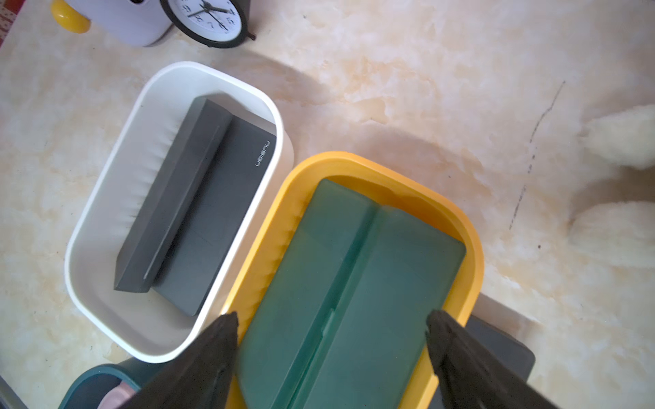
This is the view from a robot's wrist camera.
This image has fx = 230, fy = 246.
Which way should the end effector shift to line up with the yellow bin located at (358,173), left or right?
Easy: right.
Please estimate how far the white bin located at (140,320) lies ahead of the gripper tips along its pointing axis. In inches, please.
3.7 in from the fingertips.
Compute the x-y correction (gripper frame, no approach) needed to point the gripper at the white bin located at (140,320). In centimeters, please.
The gripper should go 19.5 cm left and 11.8 cm down.
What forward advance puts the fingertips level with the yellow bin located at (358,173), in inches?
Approx. 5.0 in.
